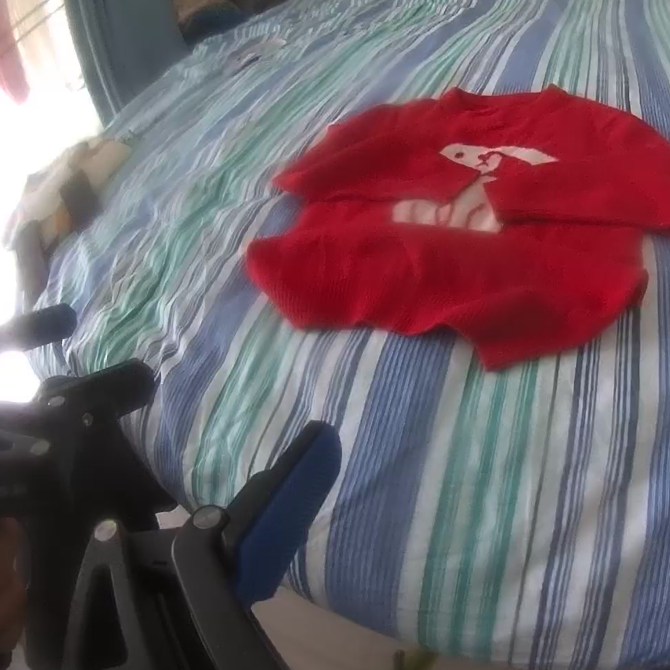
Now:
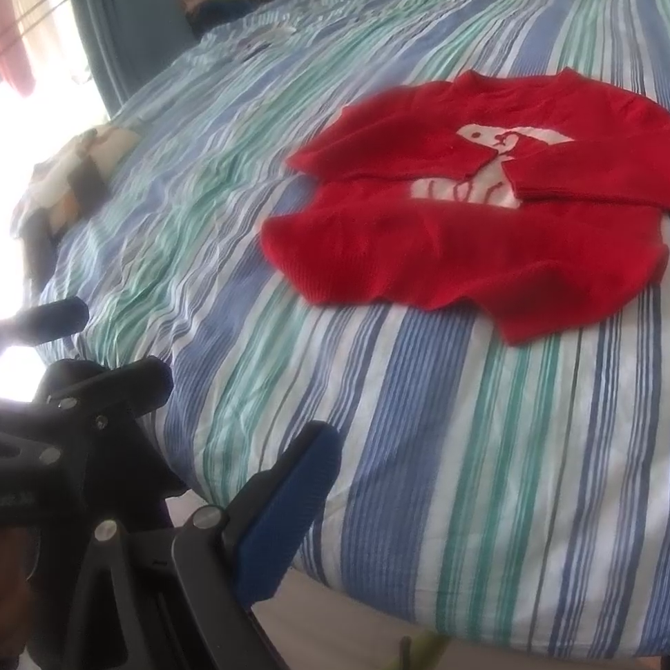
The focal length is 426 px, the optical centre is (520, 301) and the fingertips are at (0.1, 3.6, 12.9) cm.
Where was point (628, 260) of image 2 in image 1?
[607, 283]
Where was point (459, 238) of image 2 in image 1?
[440, 263]
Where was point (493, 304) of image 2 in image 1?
[472, 329]
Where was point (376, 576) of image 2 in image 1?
[359, 594]
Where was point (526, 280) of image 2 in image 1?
[505, 304]
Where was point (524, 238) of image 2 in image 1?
[504, 262]
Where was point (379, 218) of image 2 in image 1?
[361, 242]
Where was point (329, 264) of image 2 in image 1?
[312, 287]
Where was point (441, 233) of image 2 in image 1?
[422, 258]
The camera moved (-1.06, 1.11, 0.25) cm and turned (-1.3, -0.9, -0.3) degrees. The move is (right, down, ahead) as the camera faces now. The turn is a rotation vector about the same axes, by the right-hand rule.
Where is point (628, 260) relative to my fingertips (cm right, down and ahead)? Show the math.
In image 1: (607, 283)
Lens distortion: too large to triangulate
Estimated depth ≈ 31.0 cm
Right of the camera ≈ 8.1 cm
Down from the camera ≈ -3.1 cm
Offset = (right, down, depth) − fingertips = (8.1, -3.1, 31.0) − (0.1, 3.6, 12.9) = (8.0, -6.7, 18.1) cm
Would closing now pinch that exact spot? no
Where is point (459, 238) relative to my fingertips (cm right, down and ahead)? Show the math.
In image 1: (440, 263)
Lens distortion: small
Corrected for the turn = (440, 263) rotated by (1.3, 0.9, 0.3) degrees = (447, 253)
Shift in y = 253 − 238 = 15 px
Pixels from centre = 253 − 301 = -48 px
Depth = (focal length × move down − pixels from centre × move ahead) / shift = (426 × 1.11 − (-48) × 0.25) / 15 = (472.86 − (-12)) / 15 = 484.86 / 15 = 32.3 cm
Right of the camera = (x − centre x) × depth / focal length = (459 − 520) × 32.3 / 426 = -4.6 cm
Down from the camera = (y − centre y) × depth / focal length = (238 − 301) × 32.3 / 426 = -4.8 cm
Offset = (right, down, depth) − fingertips = (-4.6, -4.8, 32.3) − (0.1, 3.6, 12.9) = (-4.7, -8.4, 19.4) cm
Would closing now pinch that exact spot? no
